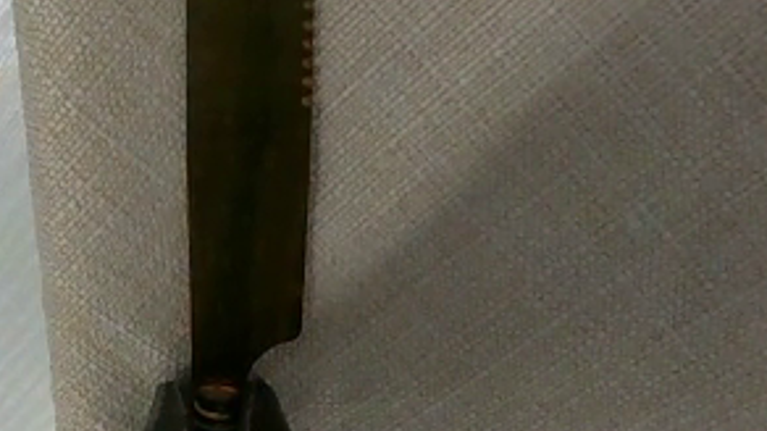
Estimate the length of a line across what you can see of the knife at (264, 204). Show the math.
Actual span ~ 1.5 cm
Opposite edges: (190, 204), (306, 204)
Apparent span = 306 - 190 = 116 px
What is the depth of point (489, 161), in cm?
13.1
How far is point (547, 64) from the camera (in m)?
0.12
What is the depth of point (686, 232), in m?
0.13
